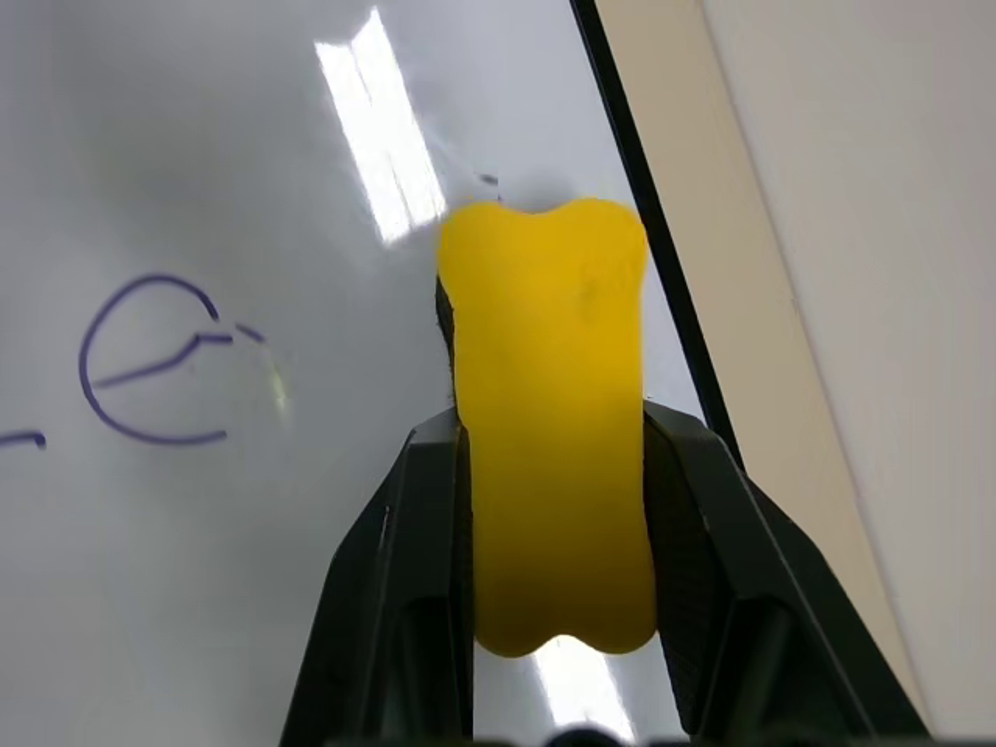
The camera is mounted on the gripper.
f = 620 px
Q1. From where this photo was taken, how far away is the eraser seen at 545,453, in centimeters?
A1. 8.7 centimeters

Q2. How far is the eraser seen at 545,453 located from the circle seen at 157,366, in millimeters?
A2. 73 millimeters

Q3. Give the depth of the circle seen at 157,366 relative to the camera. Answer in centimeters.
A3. 11.0 centimeters

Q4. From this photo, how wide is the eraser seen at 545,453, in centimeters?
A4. 2.5 centimeters

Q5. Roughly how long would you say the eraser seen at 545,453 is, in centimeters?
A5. 6.2 centimeters

